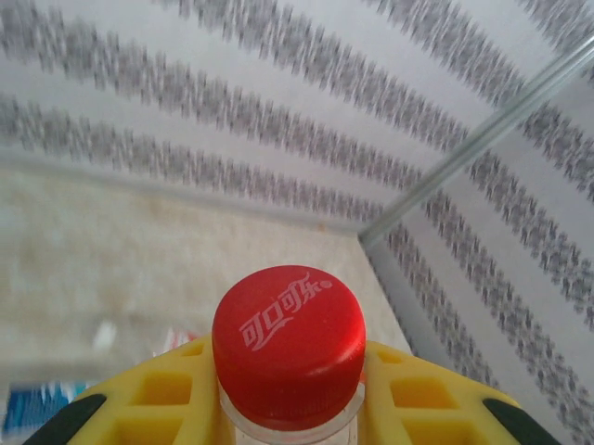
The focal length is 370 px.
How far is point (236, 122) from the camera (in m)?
0.597
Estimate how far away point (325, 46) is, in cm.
53.8
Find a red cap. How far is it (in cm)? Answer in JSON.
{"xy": [290, 324], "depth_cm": 7.0}
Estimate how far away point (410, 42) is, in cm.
57.6
